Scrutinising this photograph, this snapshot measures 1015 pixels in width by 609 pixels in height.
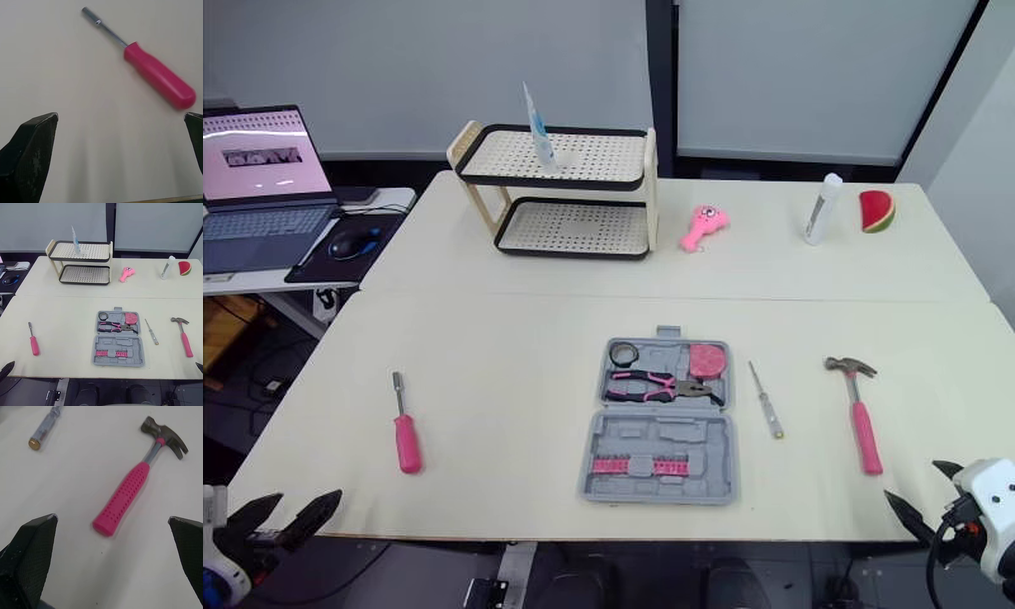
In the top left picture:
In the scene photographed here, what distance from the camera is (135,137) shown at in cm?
15.8

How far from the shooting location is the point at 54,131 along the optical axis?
94mm

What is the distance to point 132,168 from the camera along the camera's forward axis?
148 millimetres

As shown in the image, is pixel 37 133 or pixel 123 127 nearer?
pixel 37 133

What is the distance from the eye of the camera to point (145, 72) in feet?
0.58

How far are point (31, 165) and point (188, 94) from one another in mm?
134

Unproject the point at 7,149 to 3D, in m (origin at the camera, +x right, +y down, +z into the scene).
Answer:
(-0.031, 0.016, 0.062)

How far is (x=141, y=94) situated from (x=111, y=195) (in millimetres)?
91

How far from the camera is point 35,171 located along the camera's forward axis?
69mm

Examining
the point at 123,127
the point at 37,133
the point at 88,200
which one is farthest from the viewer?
the point at 123,127

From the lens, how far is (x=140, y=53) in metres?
0.18

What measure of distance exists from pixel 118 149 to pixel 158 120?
4.5cm

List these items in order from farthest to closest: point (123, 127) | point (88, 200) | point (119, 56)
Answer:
point (119, 56) → point (123, 127) → point (88, 200)

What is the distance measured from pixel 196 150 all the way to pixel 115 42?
0.496 feet

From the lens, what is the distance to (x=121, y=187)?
0.14 meters

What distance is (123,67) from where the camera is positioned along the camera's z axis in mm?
189

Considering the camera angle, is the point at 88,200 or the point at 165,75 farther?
the point at 165,75

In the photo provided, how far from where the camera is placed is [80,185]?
5.66 inches

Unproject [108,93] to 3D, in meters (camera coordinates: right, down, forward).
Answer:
(0.007, -0.008, 0.177)

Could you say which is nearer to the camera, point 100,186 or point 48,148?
point 48,148

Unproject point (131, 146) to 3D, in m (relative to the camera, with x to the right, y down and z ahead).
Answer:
(0.025, 0.038, 0.155)

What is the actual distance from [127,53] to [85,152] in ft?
0.35

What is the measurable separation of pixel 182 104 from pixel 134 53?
2.69 inches
